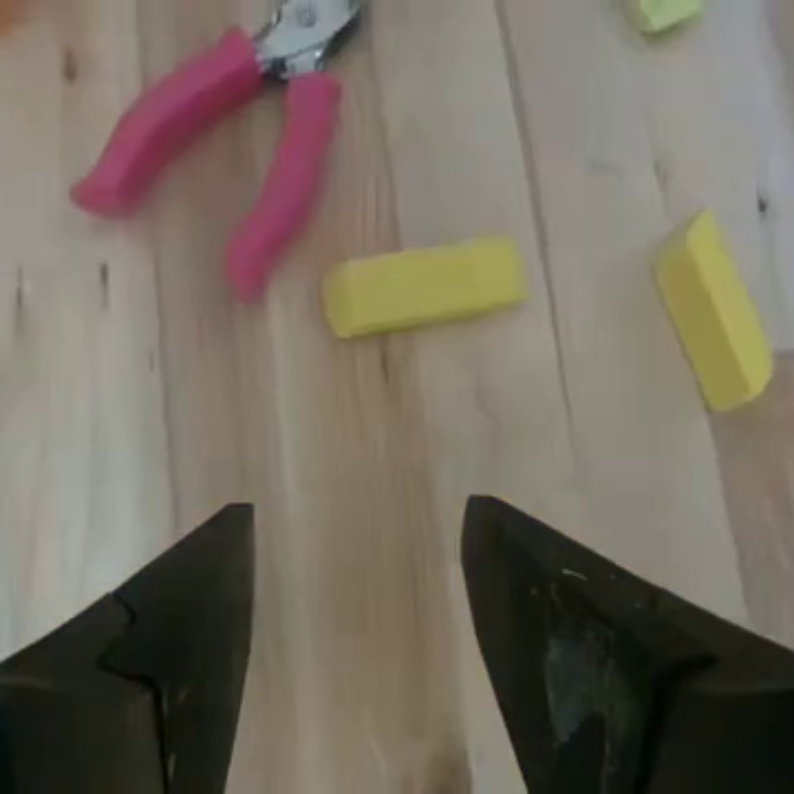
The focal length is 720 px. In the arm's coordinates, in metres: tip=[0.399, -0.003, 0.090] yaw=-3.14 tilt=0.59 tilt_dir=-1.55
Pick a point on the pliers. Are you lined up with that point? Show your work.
Pliers: pixel (294, 166)
Going straight down, the gripper lands at: (343, 552)
Offset right in the image ≈ -0.015 m
Offset up in the image ≈ 0.117 m
Image right, in the arm's axes = (cos(yaw), sin(yaw)) = (cos(-3.14), sin(-3.14)) = (-1.000, -0.002)
Image up, in the arm's axes = (-sin(yaw), cos(yaw)) = (0.002, -1.000)
Move = offset right × image right + offset up × image up = -0.015 × (-1.000, -0.002) + 0.117 × (0.002, -1.000) = (0.015, -0.117) m
Goal = tip + move = (0.399, -0.003) + (0.015, -0.117) = (0.414, -0.120) m
Length of the move = √(0.015² + (-0.117)²) = 0.118 m
Lined up (within 0.02 m)? 0.118 ≥ 0.02, so no
